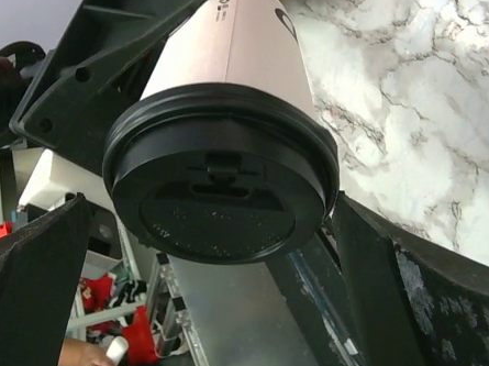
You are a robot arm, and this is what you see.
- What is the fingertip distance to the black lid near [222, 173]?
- 0.017 meters, roughly.
